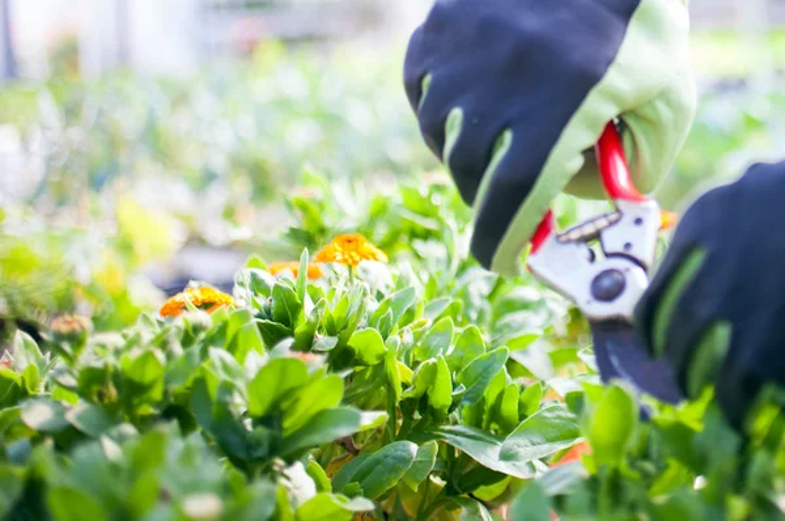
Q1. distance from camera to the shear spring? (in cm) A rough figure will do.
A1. Around 68 cm.

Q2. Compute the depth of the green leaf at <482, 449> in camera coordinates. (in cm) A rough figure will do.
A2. Around 72 cm.

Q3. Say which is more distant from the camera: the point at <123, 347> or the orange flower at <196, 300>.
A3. The orange flower at <196, 300>.

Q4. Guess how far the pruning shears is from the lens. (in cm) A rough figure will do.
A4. Around 66 cm.

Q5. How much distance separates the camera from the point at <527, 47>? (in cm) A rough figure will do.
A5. Around 67 cm.

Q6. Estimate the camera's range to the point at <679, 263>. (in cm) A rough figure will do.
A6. Around 59 cm.

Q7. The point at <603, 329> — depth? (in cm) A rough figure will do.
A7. Around 66 cm.

